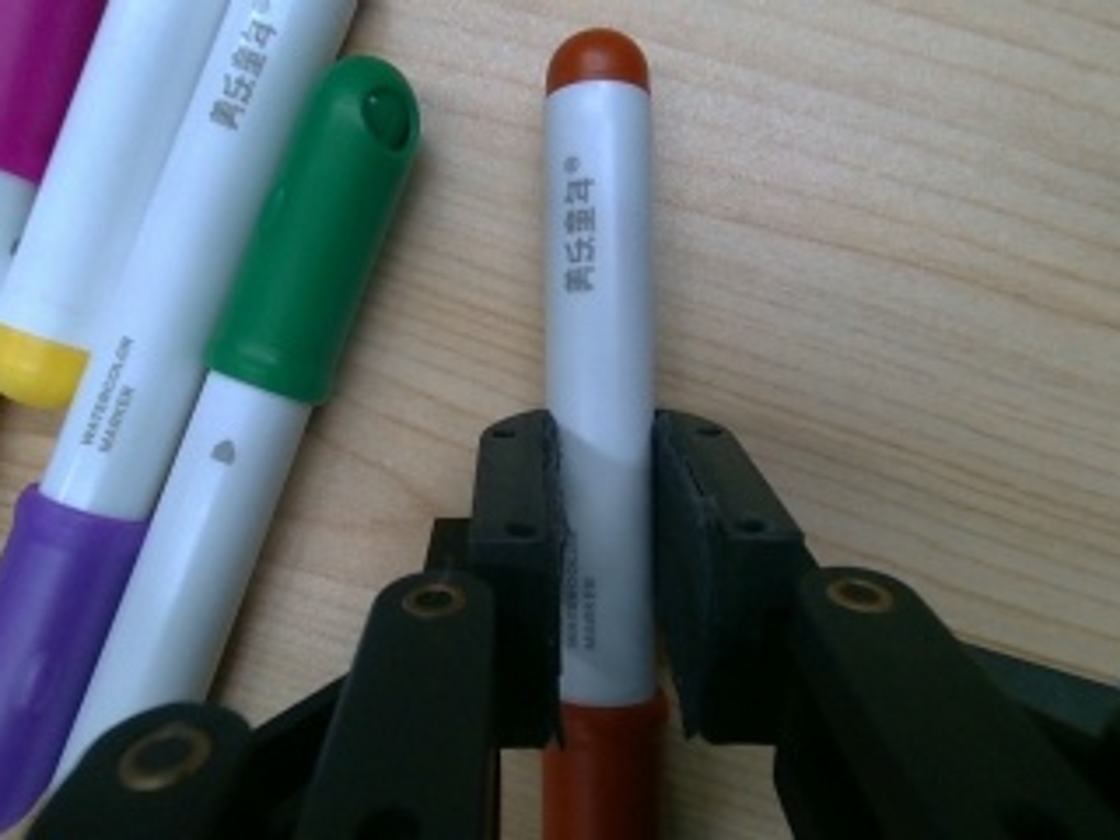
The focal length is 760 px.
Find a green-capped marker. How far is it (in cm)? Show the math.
Location: (306, 229)
Edge pixels: (199, 397), (298, 434)
Apparent size = √((298 − 199)² + (434 − 397)²) = 106 px
True size ≈ 1.3 cm
Distance = focal length × true size ÷ apparent size = 760 × 1.3 ÷ 106 = 9.3 cm
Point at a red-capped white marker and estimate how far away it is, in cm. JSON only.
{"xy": [600, 264], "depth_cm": 8.6}
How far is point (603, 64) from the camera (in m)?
0.086
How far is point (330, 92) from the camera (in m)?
0.100
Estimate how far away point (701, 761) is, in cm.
10.7
